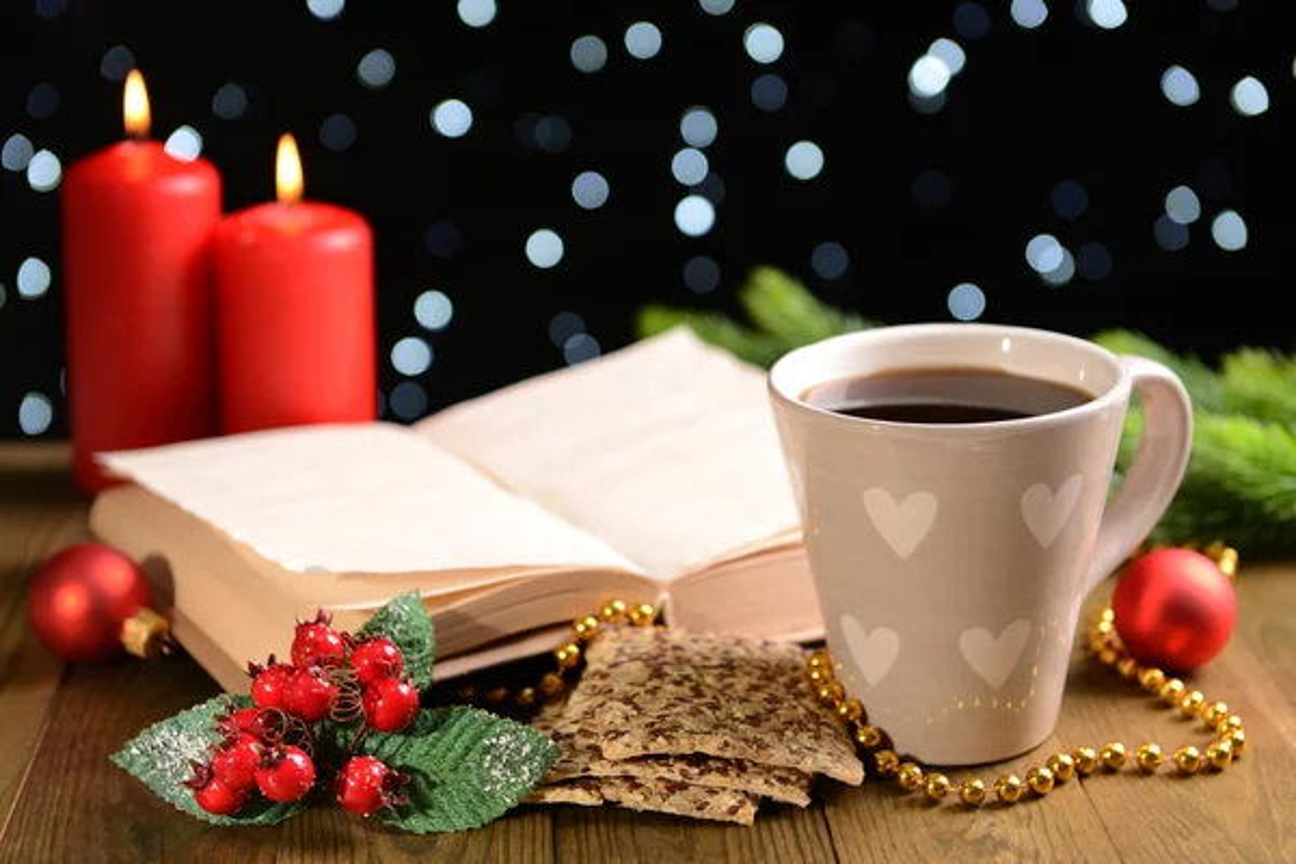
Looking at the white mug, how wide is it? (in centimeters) 11.9 cm
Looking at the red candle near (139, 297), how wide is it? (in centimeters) 5.0 cm
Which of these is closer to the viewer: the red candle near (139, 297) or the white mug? the white mug
